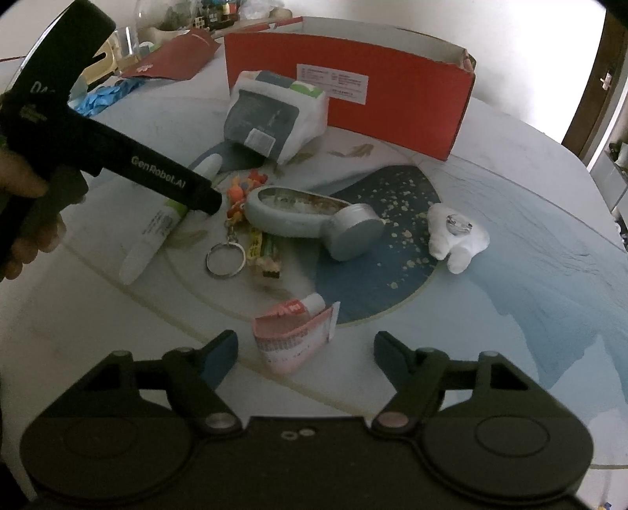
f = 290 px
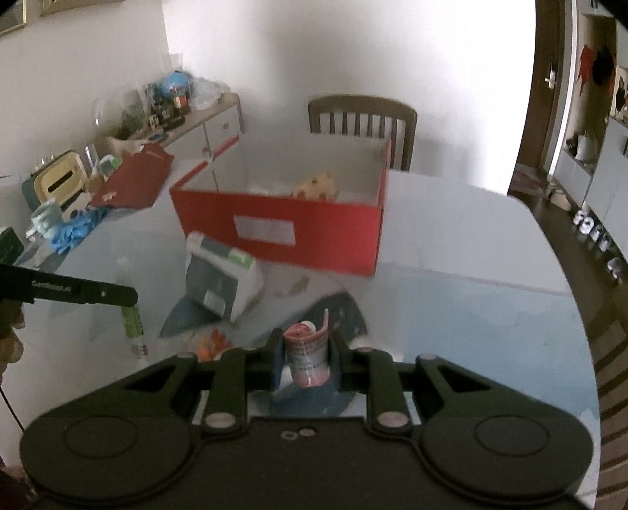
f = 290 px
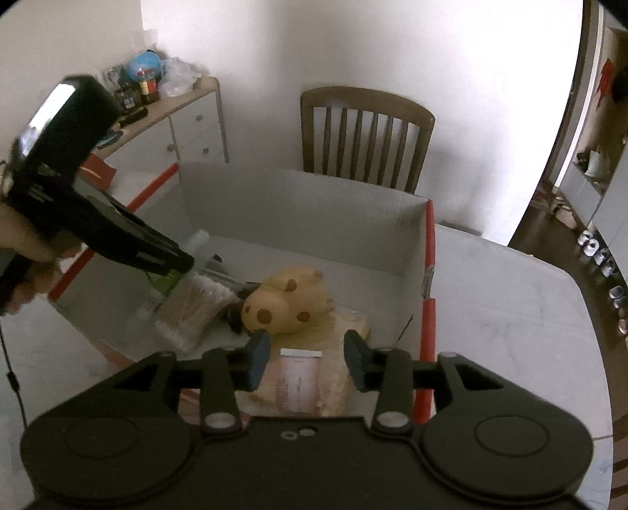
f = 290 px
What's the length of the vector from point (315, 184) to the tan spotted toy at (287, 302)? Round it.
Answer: 12 centimeters
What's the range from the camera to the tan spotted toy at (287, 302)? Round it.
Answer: 22 centimeters
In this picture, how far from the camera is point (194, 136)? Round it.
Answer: 89 centimeters
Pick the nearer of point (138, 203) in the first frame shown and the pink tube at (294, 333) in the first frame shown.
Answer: the pink tube at (294, 333) in the first frame shown
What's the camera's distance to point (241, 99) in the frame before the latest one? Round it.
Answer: 117 centimeters
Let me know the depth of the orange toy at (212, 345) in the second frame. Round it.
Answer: 29 centimeters
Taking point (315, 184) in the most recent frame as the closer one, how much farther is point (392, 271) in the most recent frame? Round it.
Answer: 5 centimeters
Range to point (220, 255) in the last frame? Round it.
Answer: 34 centimeters
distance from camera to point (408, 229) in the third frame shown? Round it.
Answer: 27 centimeters
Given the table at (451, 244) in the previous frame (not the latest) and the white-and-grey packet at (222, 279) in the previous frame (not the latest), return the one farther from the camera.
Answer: the table
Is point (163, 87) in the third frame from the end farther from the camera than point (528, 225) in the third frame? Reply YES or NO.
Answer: NO
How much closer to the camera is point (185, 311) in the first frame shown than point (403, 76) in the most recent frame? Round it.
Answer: 59 centimeters
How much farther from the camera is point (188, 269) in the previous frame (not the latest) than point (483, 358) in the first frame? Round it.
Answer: 26 centimeters
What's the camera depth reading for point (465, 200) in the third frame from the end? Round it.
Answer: 24 centimeters
